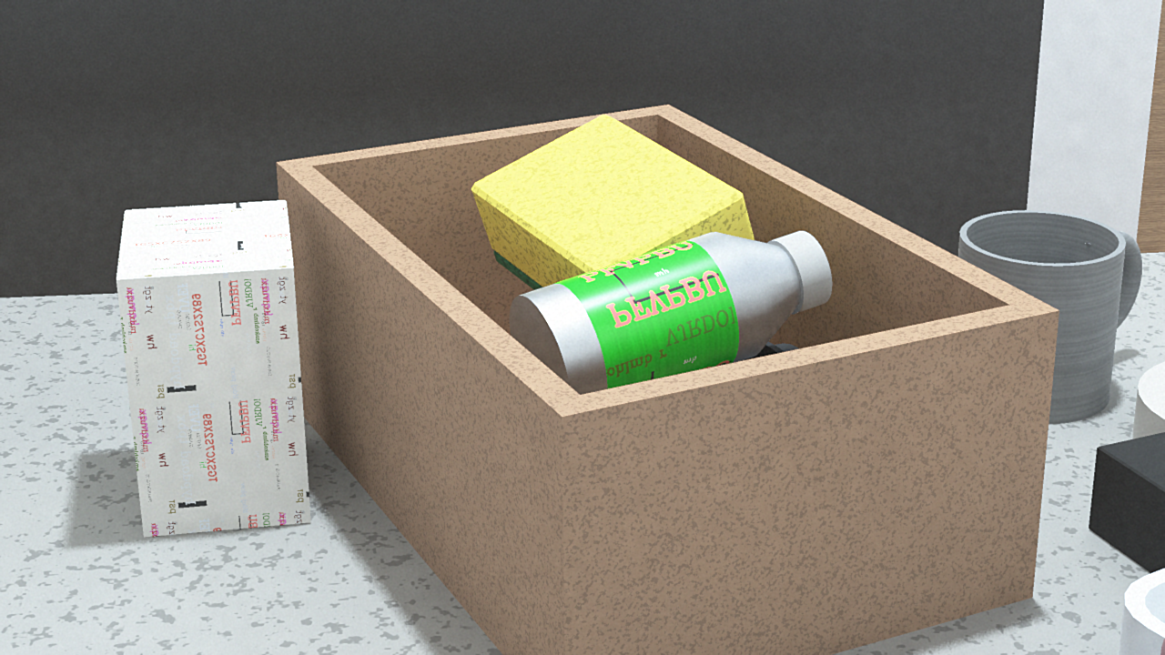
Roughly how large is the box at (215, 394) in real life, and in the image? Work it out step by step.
True size ≈ 13.8 cm
Endpoints: (199, 206), (227, 529)
Apparent size = √((227 − 199)² + (529 − 206)²) = 324 px
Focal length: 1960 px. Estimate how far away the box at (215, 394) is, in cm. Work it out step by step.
Depth = focal length × true size ÷ apparent size = 1960 × 13.8 ÷ 324 = 83.5 cm
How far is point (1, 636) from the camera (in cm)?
74.0
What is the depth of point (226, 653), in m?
0.73
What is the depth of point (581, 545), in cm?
65.5
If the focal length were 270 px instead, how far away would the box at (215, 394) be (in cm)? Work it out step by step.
Depth = focal length × true size ÷ apparent size = 270 × 13.8 ÷ 324 = 11.5 cm
